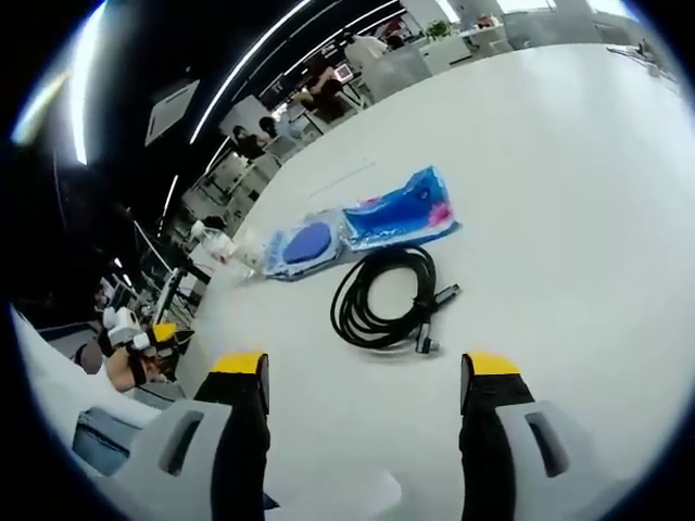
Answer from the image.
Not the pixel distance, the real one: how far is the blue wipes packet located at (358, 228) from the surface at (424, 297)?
13.7 centimetres

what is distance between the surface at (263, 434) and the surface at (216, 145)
600.1 centimetres

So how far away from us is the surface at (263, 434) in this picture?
6.5 centimetres

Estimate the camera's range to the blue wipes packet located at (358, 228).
28.5 centimetres

